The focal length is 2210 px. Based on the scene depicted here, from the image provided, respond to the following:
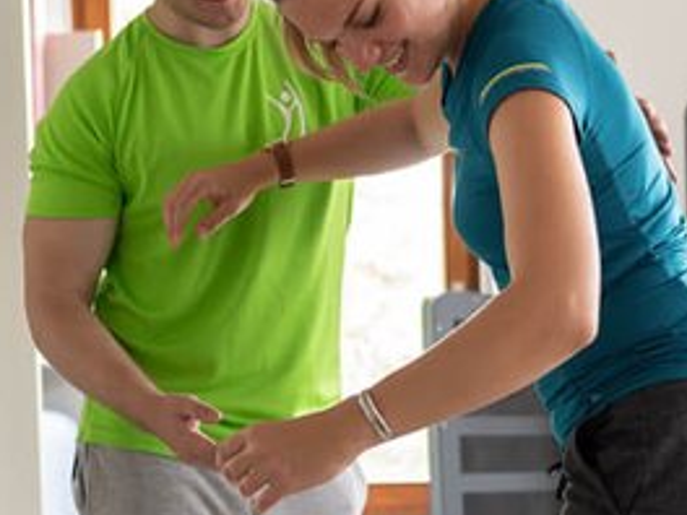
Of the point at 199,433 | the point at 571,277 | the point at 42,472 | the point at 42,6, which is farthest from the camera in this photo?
the point at 42,6

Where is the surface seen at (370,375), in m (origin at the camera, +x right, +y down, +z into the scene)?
(0.07, 0.32, 5.94)

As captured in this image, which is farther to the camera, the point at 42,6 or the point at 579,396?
the point at 42,6

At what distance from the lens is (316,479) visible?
171 centimetres

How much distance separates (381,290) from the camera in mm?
5966

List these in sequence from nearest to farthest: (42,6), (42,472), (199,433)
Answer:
1. (199,433)
2. (42,472)
3. (42,6)

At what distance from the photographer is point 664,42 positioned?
19.2 feet

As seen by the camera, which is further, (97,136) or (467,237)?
(97,136)

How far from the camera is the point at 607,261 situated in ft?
5.77

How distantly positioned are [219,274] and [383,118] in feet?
0.78

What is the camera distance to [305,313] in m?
2.28

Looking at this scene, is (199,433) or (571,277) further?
(199,433)

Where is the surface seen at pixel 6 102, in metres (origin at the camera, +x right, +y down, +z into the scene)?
(-0.54, -0.25, 3.60)

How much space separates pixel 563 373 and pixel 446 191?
13.8 feet

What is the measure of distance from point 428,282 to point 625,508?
423 centimetres

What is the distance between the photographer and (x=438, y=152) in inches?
85.5

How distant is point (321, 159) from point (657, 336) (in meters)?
0.55

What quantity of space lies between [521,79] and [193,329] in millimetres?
692

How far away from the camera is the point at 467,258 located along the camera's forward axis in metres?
5.96

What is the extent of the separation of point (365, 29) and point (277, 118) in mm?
550

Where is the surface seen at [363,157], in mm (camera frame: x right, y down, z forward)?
(19, -99, 2195)

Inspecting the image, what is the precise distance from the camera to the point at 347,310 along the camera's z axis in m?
5.94

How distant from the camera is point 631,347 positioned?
5.79ft
